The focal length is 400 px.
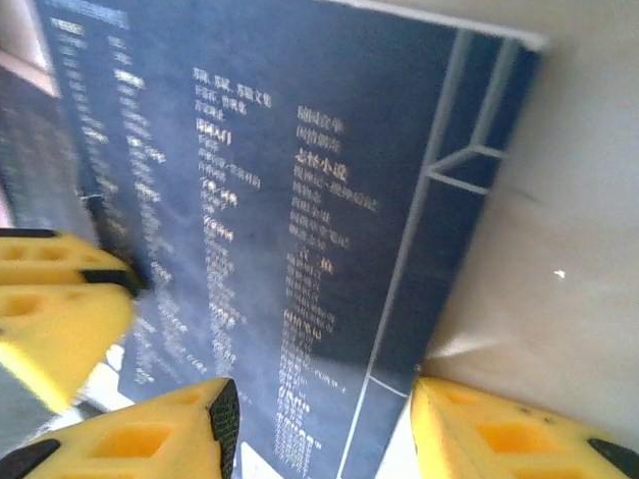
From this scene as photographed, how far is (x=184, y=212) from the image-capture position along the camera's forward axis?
0.368 feet

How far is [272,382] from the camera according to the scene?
0.401 ft

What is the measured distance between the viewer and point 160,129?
103mm

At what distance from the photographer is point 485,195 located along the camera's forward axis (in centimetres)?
6.2

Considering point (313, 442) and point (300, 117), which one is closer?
point (300, 117)

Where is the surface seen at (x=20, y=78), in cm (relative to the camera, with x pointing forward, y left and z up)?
(17.1, 12.7, 6.8)

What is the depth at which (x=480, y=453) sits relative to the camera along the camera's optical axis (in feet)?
0.195

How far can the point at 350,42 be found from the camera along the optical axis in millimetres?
62

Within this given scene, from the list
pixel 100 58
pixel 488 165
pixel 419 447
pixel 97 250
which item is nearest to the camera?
pixel 488 165

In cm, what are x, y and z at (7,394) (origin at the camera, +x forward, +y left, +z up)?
(11.5, 9.1, -4.5)

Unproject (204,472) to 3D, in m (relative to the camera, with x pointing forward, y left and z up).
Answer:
(0.070, 0.020, -0.041)

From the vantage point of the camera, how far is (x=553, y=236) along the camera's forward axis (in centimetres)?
6.0

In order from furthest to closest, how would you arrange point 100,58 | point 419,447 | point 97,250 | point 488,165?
1. point 97,250
2. point 100,58
3. point 419,447
4. point 488,165

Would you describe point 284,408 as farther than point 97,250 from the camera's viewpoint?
No

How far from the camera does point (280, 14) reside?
6.8 cm

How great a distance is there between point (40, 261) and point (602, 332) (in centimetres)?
16.2

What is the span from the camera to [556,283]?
0.206 ft

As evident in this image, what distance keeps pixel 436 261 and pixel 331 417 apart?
2.53 inches

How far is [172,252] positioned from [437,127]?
0.309 feet

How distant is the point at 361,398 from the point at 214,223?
0.192ft

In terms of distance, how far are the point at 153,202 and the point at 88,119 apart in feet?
0.112

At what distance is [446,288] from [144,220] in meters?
0.100

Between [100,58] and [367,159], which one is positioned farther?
[100,58]
